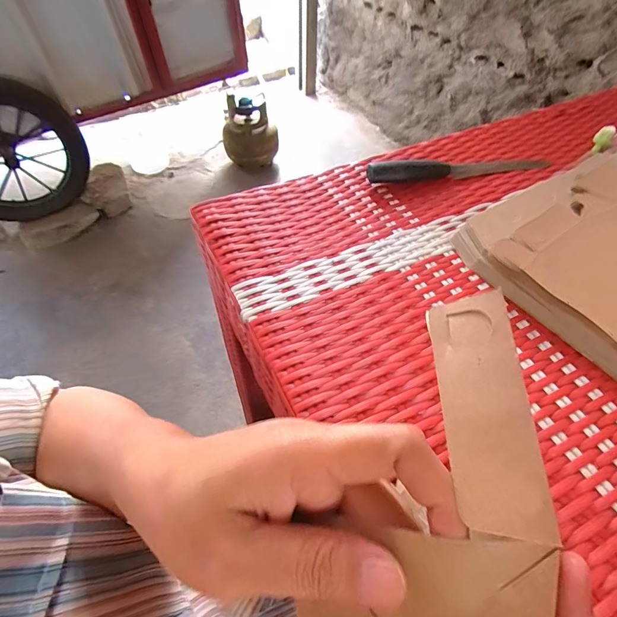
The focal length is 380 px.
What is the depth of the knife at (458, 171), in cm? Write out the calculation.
Edges: (366, 173), (550, 162)
Physical span across the line of sight: about 23.9 cm
Apparent span = sqrt((550 - 366)^2 + (173 - 162)^2) = 184 px
Depth = focal length * physical span / apparent span = 380 * 23.9 / 184 = 49.4 cm
